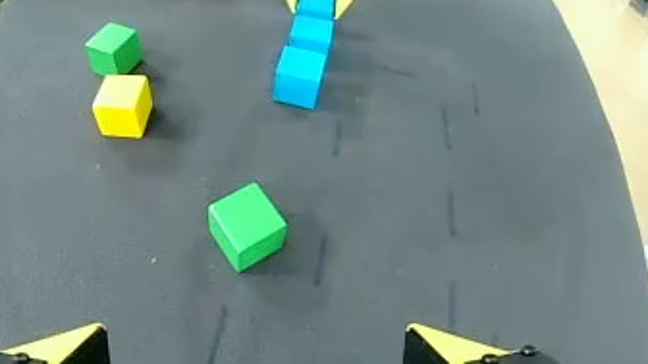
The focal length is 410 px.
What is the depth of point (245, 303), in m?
0.212
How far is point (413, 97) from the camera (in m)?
0.304
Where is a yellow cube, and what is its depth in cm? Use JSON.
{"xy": [124, 101], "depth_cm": 24.1}
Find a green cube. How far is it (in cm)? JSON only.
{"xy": [114, 52], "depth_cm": 26.8}
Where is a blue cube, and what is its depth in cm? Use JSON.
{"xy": [299, 72], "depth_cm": 26.6}
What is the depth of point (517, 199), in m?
0.260
